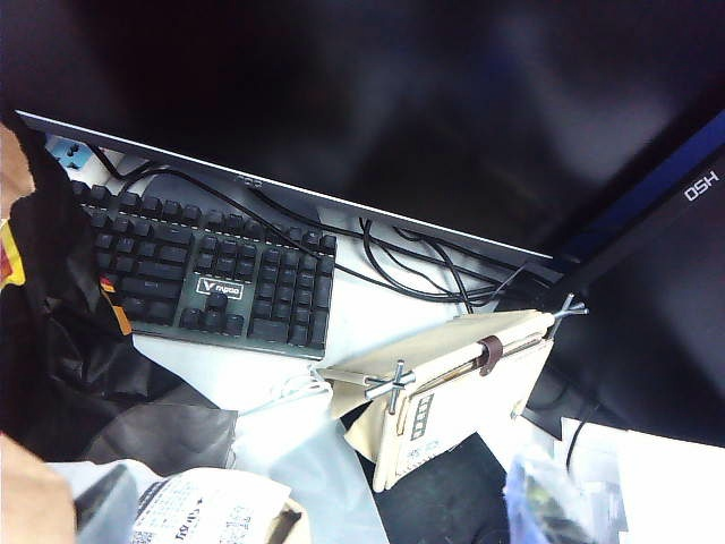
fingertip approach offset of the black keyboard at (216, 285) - 36.0 cm
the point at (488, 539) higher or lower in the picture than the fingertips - lower
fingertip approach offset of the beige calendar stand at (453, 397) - 27.1 cm
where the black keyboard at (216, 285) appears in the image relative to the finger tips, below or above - above
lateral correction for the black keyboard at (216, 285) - left
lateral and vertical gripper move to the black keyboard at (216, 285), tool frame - left by 14.8 cm, down by 19.6 cm
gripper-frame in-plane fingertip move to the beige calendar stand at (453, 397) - right by 7.8 cm, down by 25.3 cm
